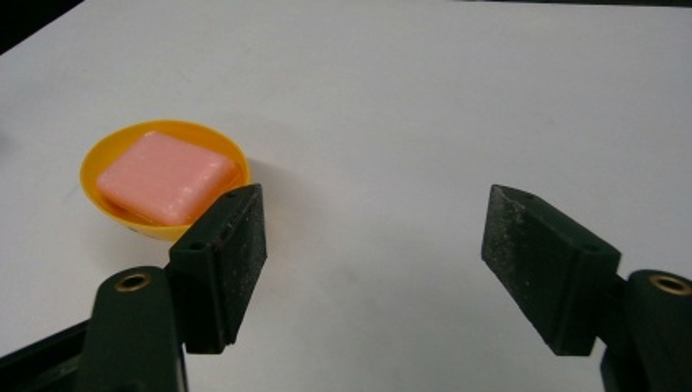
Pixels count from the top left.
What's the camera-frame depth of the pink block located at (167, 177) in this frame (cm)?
It's about 20.4 centimeters away.

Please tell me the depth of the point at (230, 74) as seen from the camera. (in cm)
Maybe 36.0 centimeters.

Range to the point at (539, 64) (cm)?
The point at (539, 64) sits about 29.8 centimeters away.

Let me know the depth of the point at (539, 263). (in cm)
The depth is 7.9 centimeters.

